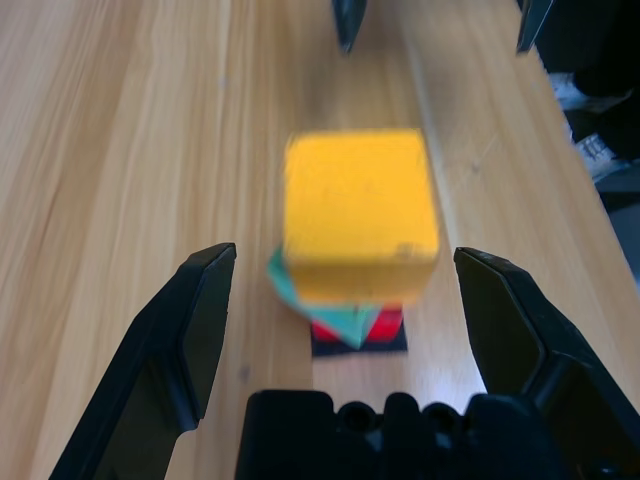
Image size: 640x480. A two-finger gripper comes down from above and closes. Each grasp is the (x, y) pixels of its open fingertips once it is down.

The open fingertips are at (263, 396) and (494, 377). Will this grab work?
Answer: No

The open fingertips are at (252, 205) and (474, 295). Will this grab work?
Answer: Yes

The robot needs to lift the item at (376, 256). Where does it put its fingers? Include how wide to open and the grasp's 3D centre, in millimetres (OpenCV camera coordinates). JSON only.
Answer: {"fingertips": [[264, 246], [452, 239]], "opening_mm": 61, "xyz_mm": [12, 0, 128]}

